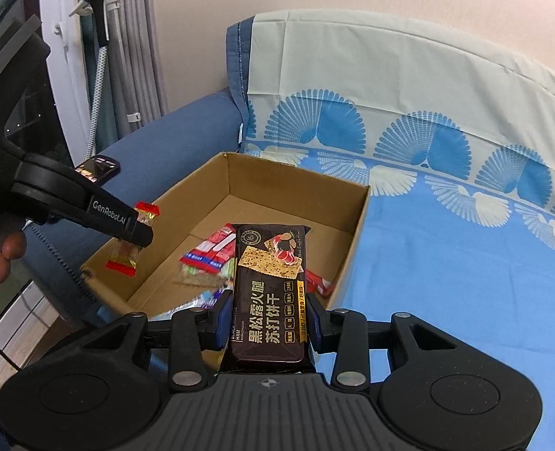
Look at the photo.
How much greater is the camera distance to pixel column 472, row 274 than to pixel column 89, row 188?
A) 62.0 cm B) 30.9 cm
Answer: B)
How far is it from pixel column 493, row 223 over to pixel column 472, row 274?
A) 5.6 cm B) 43.0 cm C) 21.8 cm D) 11.0 cm
Answer: C)
Need depth of pixel column 301, row 38 from the camera.
A) 60.9 cm B) 129.6 cm
Answer: A)
